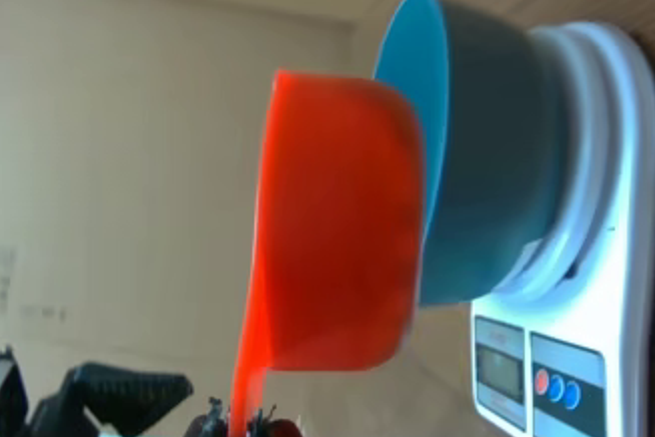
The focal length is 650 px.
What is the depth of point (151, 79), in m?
1.145
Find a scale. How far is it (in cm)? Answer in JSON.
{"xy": [561, 315], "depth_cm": 31.0}
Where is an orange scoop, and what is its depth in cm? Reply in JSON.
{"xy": [339, 175], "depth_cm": 9.3}
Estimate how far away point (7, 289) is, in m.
1.179
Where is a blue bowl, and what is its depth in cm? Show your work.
Position in the image: (463, 65)
Edges: (453, 2), (506, 274)
Apparent size = √((506 - 453)² + (274 - 2)²) = 277 px
Real size ≈ 12.4 cm
Distance = focal length × real size / apparent size = 650 × 12.4 / 277 = 29.1 cm
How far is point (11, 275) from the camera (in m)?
1.177
